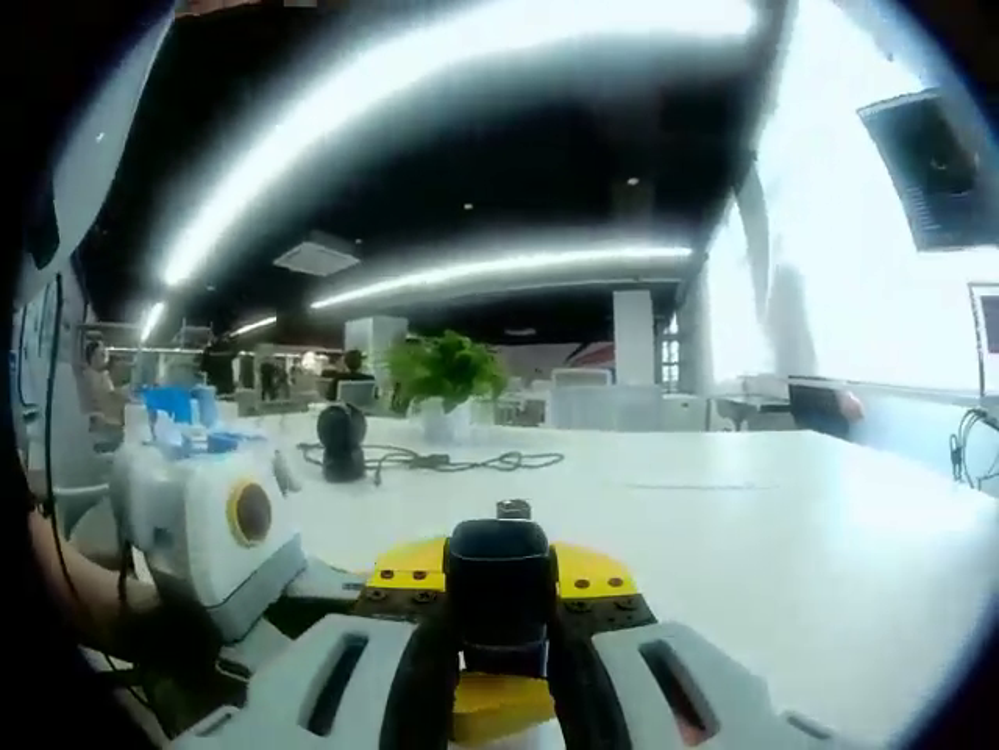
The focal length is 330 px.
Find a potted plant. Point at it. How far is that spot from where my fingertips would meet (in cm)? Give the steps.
Where the fingertips would meet: pixel (541, 520), depth ≈ 12.8 cm
Potted plant: pixel (439, 371), depth ≈ 84.5 cm
Ahead = object depth − fingertip depth = 84.5 − 12.8 = 71.7 cm
Right of the fingertips ≈ -20.5 cm
Down from the fingertips ≈ -9.3 cm
Straight-line distance = √(ahead² + right² + down²) = √(71.7² + (-20.5)² + (-9.3)²) = 75.2 cm
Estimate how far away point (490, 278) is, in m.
4.447
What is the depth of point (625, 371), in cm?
499.5
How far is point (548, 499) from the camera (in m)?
0.469
